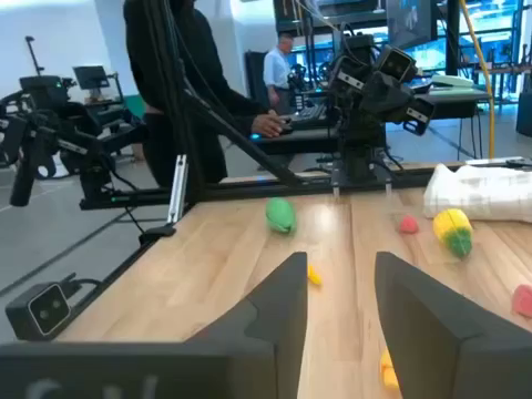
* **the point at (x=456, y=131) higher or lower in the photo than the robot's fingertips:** higher
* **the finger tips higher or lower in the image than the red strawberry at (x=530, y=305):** higher
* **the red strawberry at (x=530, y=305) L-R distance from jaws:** 20.2 cm right
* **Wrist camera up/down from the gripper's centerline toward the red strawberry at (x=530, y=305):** down
